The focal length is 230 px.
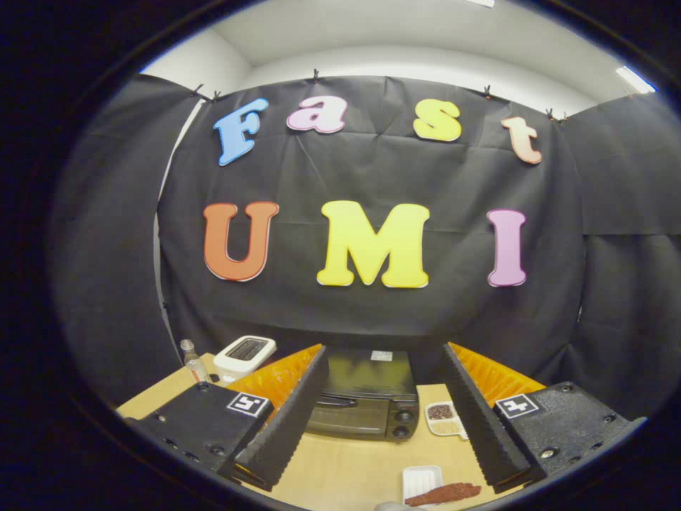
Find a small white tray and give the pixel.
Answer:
(421, 480)

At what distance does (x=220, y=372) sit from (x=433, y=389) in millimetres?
615

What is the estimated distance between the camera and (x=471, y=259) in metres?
0.646

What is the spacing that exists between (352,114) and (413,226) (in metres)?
0.561

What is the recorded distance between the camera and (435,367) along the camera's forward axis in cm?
64.2

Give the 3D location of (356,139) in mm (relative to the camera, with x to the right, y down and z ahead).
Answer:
(35, -477, 722)

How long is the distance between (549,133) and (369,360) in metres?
1.313

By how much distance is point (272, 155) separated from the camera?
752mm

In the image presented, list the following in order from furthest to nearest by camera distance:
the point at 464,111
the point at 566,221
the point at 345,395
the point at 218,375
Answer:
the point at 464,111
the point at 566,221
the point at 218,375
the point at 345,395

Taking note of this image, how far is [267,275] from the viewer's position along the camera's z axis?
737 millimetres

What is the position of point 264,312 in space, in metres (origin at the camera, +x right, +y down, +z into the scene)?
(-0.269, 0.217, 0.730)

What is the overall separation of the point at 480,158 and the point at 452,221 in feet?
1.067

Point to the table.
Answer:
(347, 469)

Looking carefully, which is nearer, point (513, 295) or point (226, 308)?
point (513, 295)

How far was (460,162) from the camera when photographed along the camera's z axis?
0.674 meters

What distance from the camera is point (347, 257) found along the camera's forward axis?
2.369 ft

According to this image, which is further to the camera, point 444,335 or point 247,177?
point 247,177

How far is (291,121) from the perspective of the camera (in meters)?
0.743

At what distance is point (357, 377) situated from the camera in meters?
0.399
